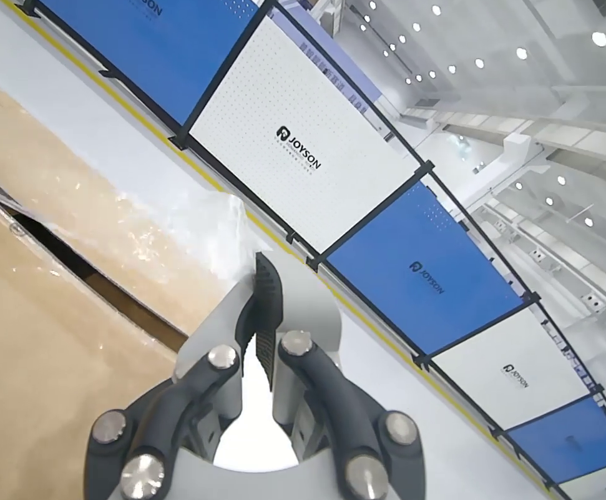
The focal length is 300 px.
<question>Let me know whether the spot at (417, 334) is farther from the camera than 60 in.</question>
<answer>yes</answer>
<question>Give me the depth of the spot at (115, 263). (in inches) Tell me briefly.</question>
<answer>8.4 in.</answer>
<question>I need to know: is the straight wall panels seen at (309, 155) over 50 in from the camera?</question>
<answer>yes</answer>
